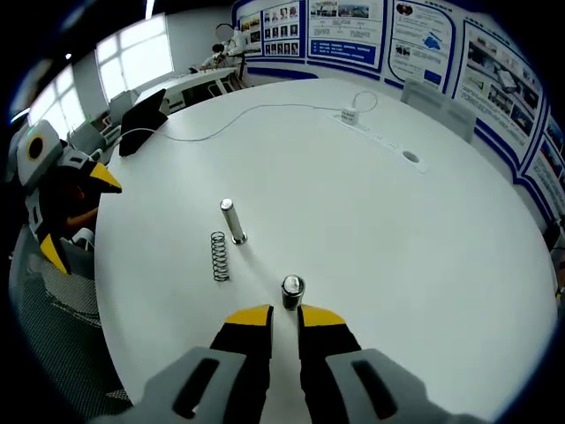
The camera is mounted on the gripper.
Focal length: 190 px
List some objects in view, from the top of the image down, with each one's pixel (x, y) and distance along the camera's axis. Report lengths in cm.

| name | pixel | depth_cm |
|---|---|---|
| white desk | [176, 86] | 125.3 |
| gray office chair | [214, 90] | 171.4 |
| white plug adapter | [350, 115] | 36.0 |
| white power strip | [409, 156] | 31.1 |
| metal cylinder | [227, 206] | 15.0 |
| metal spring | [219, 251] | 18.6 |
| metal cylinder | [293, 287] | 10.9 |

